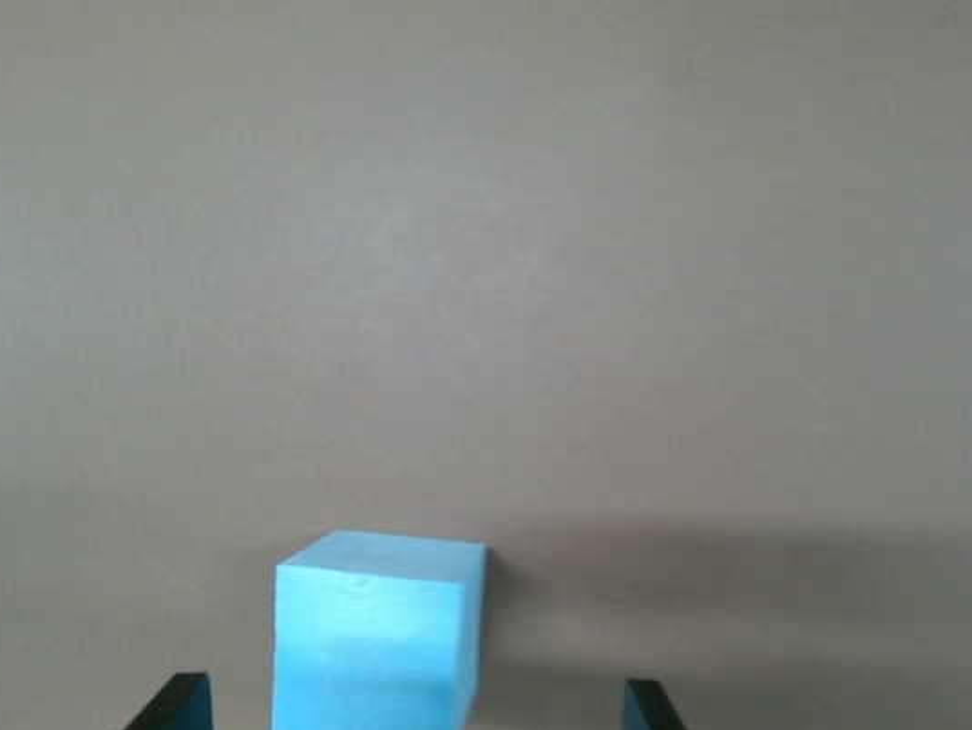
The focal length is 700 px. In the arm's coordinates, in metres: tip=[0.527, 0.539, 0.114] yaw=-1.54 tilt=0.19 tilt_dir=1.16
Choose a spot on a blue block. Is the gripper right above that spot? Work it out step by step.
Blue block: pixel (379, 611)
Going straight down, the gripper lands at: (453, 640)
Offset right in the picture: about -0.022 m
Offset up in the picture: about 0.008 m
Picture right, in the arm's axes = (cos(yaw), sin(yaw)) = (cos(-1.54), sin(-1.54)) = (0.031, -1.000)
Picture up, in the arm's axes = (-sin(yaw), cos(yaw)) = (1.000, 0.031)
Move = offset right * picture right + offset up * picture up = -0.022 * (0.031, -1.000) + 0.008 * (1.000, 0.031) = (0.007, 0.022) m
New position = tip + move = (0.527, 0.539) + (0.007, 0.022) = (0.534, 0.561) m
Length of the move = sqrt(0.007^2 + 0.022^2) = 0.023 m
Lined up (within 0.02 m)? 0.023 >= 0.02, so no
